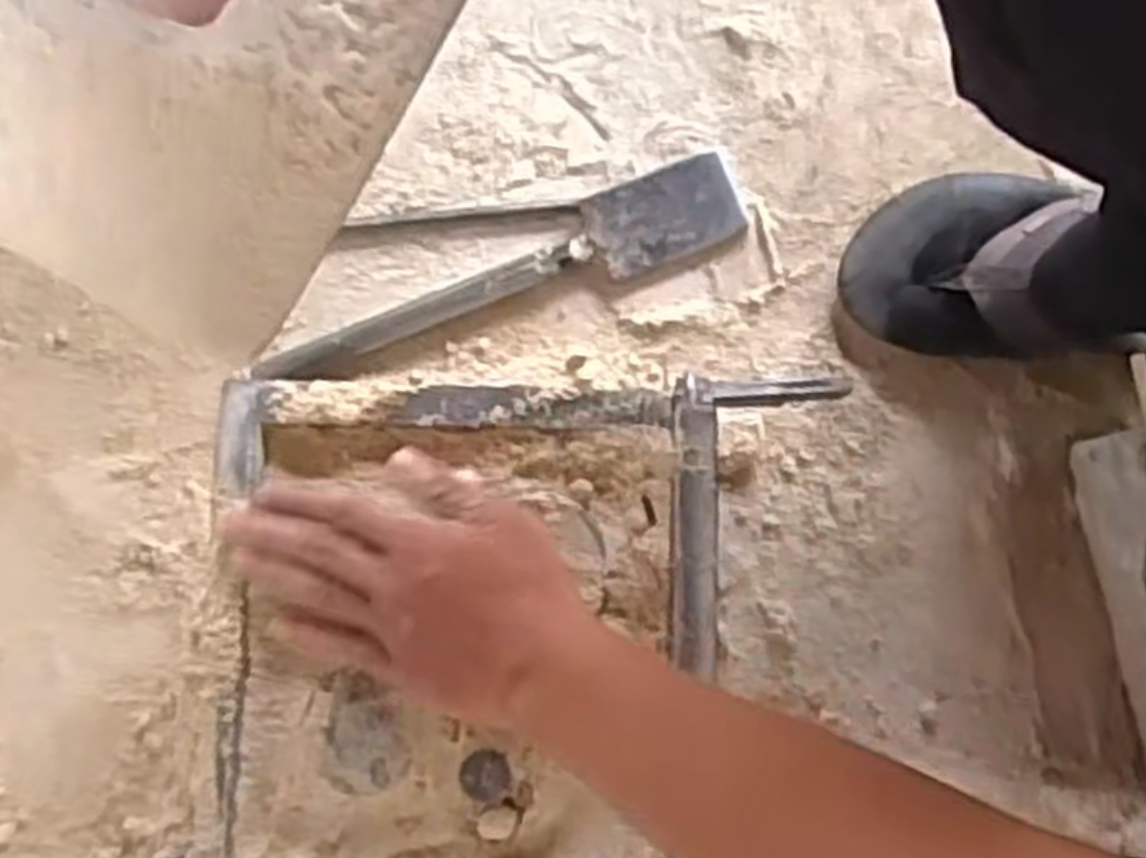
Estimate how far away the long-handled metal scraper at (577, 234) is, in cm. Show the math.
Edges: (251, 365), (749, 211)
True span ≈ 31.4 cm
Span in pixels = √((749 − 251)² + (365 − 211)²) = 521 px
Focal length ≈ 1160 px
Distance = focal length × true span / span in pixels = 1160 × 31.4 / 521 = 69.9 cm
